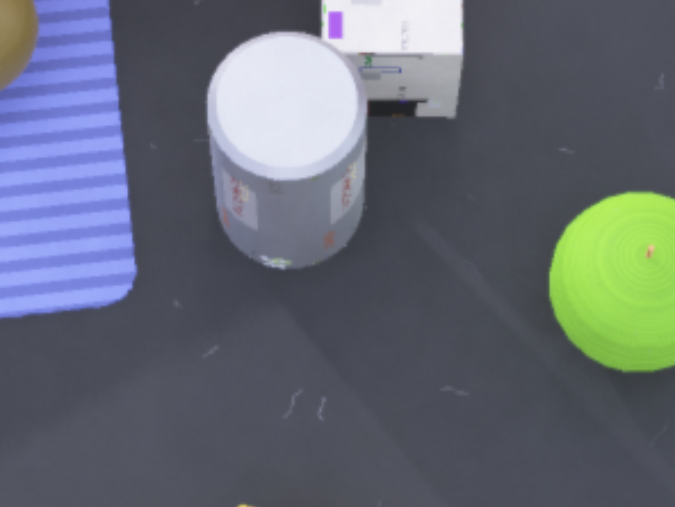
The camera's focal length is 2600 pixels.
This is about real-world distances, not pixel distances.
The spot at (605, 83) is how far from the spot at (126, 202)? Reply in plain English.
Going straight from the spot at (126, 202) to the spot at (605, 83) covers 22.8 cm.
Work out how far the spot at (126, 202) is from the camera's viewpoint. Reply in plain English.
The camera's distance to the spot at (126, 202) comes out to 118.3 cm.
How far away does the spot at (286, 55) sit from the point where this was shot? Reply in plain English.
Relative to the camera, the spot at (286, 55) sits at a depth of 107.7 cm.
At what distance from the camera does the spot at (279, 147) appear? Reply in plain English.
Seen from the camera, the spot at (279, 147) lies at a depth of 106.4 cm.
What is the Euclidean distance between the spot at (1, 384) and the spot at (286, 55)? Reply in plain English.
Straight-line distance, the spot at (1, 384) to the spot at (286, 55): 20.5 cm.
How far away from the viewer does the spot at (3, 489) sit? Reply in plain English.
The distance from the camera to the spot at (3, 489) is 114.3 cm.
